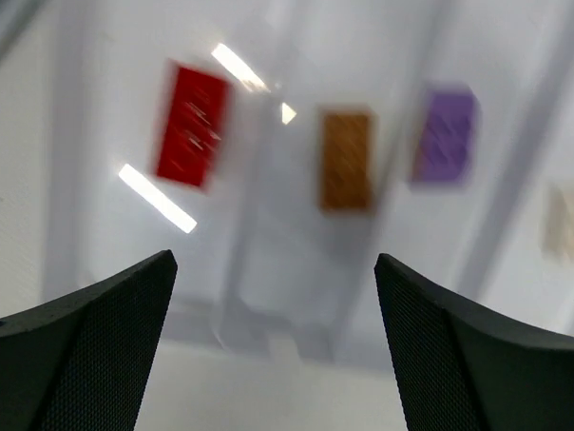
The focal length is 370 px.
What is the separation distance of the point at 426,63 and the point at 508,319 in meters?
0.175

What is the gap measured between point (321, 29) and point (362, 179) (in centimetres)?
8.9

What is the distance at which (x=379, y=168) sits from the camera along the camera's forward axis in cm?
23.3

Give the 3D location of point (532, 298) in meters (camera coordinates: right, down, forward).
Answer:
(0.179, 0.060, 0.267)

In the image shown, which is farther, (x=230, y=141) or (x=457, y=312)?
(x=230, y=141)

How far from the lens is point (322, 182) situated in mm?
230

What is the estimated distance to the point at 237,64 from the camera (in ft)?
0.692

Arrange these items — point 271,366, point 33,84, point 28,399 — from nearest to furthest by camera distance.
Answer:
point 28,399, point 33,84, point 271,366

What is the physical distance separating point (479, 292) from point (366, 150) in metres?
0.136

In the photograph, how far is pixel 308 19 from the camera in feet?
0.676

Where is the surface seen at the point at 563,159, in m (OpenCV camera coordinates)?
(0.178, -0.036, 0.237)

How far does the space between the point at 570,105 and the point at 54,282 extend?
0.346 metres

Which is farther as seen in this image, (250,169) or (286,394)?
(286,394)

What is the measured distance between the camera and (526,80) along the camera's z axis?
0.221 metres

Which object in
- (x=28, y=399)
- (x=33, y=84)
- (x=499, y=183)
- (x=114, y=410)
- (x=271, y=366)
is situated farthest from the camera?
(x=271, y=366)

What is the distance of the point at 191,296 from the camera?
25.0 cm

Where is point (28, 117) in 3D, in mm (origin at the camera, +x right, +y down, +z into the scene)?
(-149, -56, 212)

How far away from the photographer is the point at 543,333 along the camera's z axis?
7.4 cm

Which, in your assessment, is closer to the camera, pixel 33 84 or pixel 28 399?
pixel 28 399

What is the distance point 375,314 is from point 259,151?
0.139m

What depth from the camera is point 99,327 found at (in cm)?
9.2

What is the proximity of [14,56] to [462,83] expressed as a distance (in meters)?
0.256

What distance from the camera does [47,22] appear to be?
20.0 centimetres
